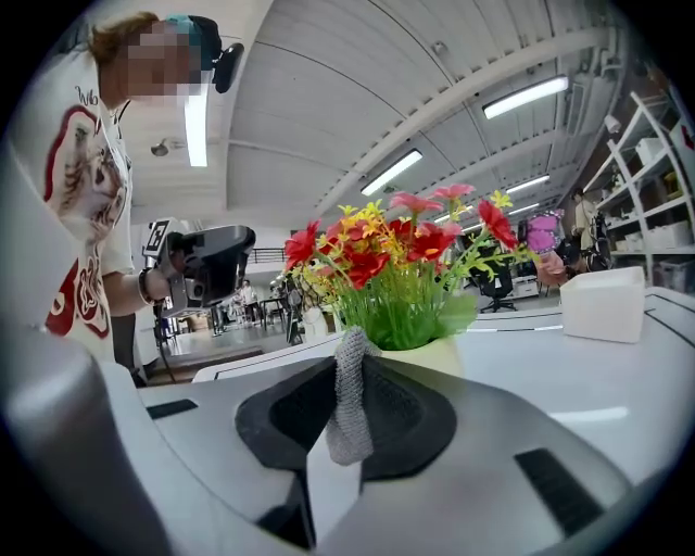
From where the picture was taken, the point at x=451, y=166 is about 2.70m away.
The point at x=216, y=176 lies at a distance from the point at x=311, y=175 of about 1.57m.
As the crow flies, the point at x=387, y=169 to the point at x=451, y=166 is 1.71m.
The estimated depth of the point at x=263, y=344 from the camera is 2.79m.
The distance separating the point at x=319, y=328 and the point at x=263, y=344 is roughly 1.56m.
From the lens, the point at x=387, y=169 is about 2.24m away.
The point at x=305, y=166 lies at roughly 2.33m from the camera.
